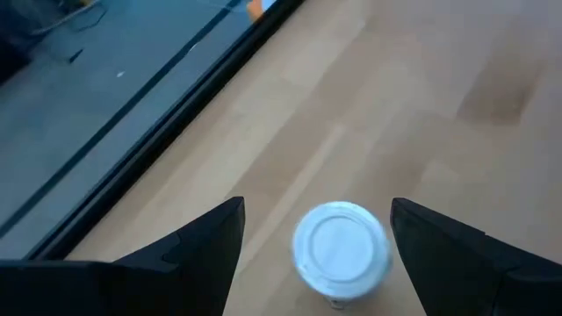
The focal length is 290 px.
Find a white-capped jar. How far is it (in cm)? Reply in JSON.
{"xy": [341, 246], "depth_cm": 13.3}
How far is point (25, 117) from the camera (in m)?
1.830
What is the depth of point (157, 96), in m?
1.680
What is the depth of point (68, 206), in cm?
142.4
